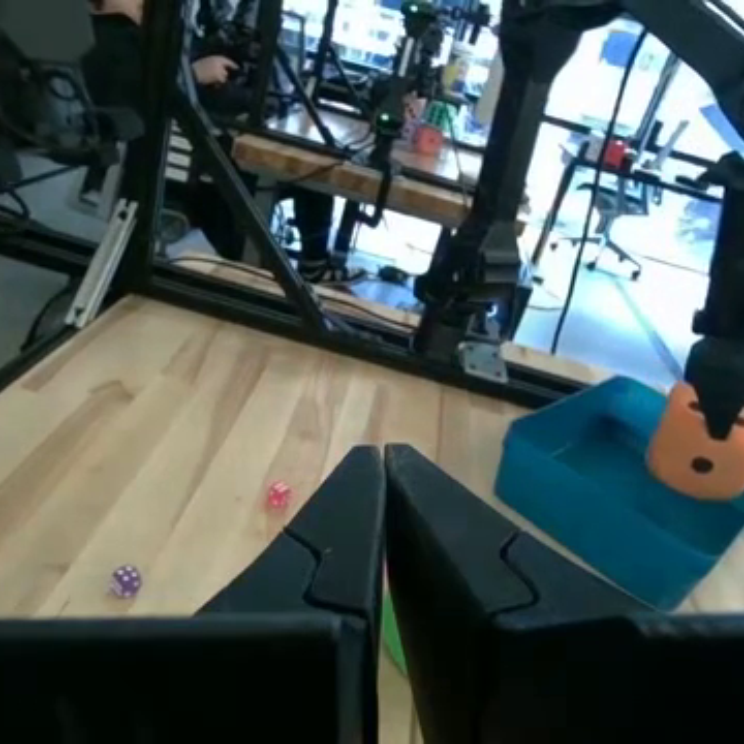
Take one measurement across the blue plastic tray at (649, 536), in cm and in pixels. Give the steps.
True size ~ 20.3 cm
Edge pixels: (547, 409), (730, 544)
Size in the image = sqrt((730 - 547)**2 + (544 - 409)**2) = 227 px
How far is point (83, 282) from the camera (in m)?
0.702
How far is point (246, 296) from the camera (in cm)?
80.9
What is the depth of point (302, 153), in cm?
172.7
